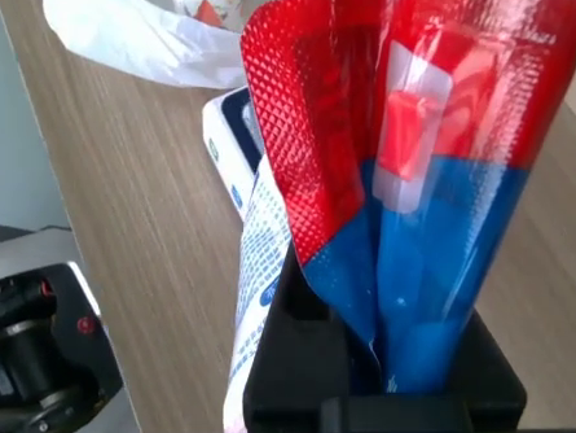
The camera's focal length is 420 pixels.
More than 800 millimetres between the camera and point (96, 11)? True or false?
false

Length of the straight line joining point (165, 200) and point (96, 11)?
roughly 148 millimetres

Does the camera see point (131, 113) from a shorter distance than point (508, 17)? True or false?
false

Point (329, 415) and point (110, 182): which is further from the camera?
point (110, 182)

